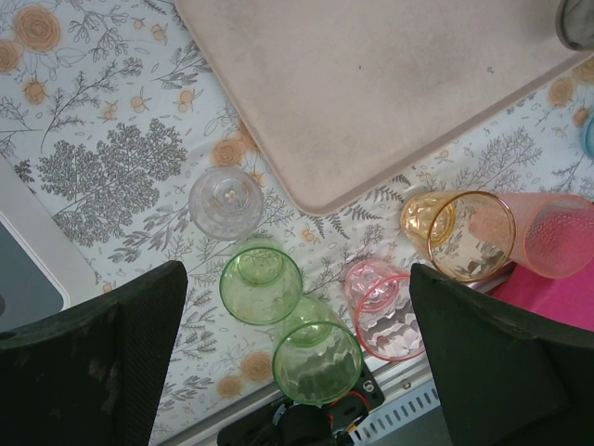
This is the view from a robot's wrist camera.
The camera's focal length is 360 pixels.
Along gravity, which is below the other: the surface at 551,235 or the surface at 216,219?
The one that's lower is the surface at 216,219.
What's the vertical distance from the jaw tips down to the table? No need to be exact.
To bring its tips level with the table, the hand must descend 24 centimetres.
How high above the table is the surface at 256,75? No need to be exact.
The surface at 256,75 is 0 centimetres above the table.
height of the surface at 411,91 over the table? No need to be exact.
Measured up from the table, the surface at 411,91 is at 0 centimetres.
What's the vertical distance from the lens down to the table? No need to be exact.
The camera is 38 centimetres above the table.
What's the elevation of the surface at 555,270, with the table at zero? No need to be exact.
The surface at 555,270 is 9 centimetres above the table.
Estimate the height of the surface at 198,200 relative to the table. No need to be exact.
Measured up from the table, the surface at 198,200 is at 2 centimetres.
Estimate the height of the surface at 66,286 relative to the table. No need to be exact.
Measured up from the table, the surface at 66,286 is at 5 centimetres.
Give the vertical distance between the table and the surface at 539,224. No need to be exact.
Measured up from the table, the surface at 539,224 is at 4 centimetres.
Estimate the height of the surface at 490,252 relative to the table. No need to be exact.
The surface at 490,252 is 7 centimetres above the table.
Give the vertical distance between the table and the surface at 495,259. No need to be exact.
The surface at 495,259 is 8 centimetres above the table.
